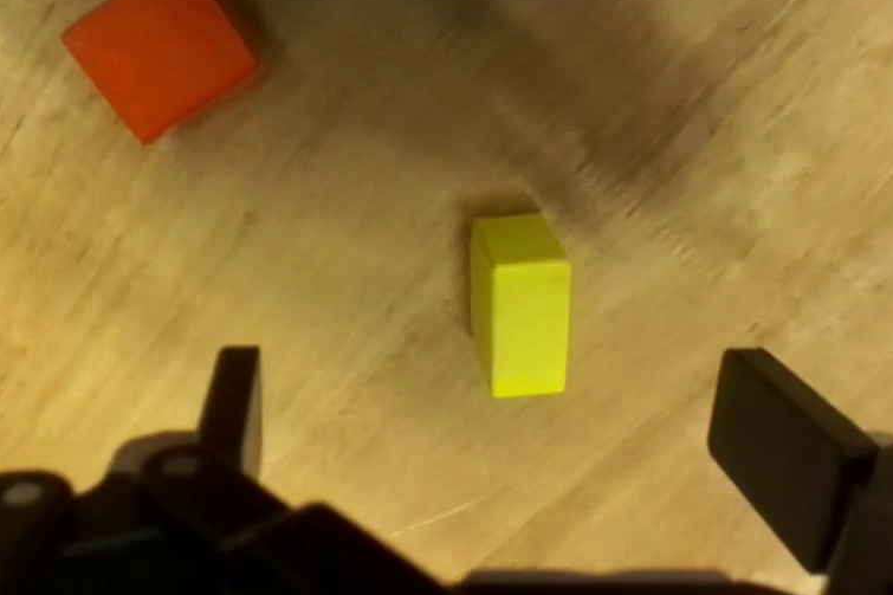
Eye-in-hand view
longest dimension the yellow-green block seen at (519, 264)
Answer: 45 mm
Give me the width of the yellow-green block seen at (519, 264), please.
Answer: 24 mm
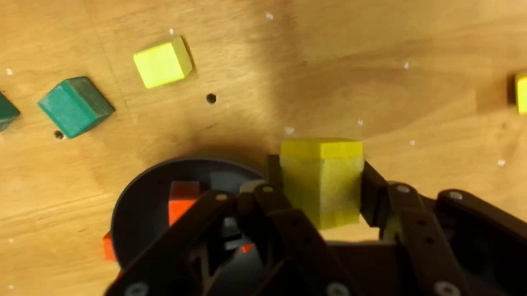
longest dimension the yellow block seen at (163, 64)
Answer: 42 mm
Give me the width of the yellow block seen at (163, 64), please.
Answer: 29 mm
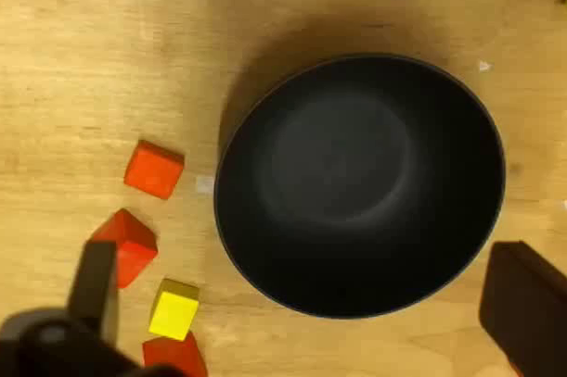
Give me the width of the smaller red block seen at (156, 163), please.
Answer: 33 mm
